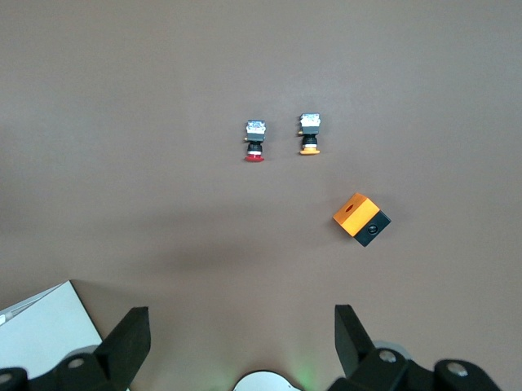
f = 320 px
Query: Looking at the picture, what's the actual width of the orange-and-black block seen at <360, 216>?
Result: 92 millimeters
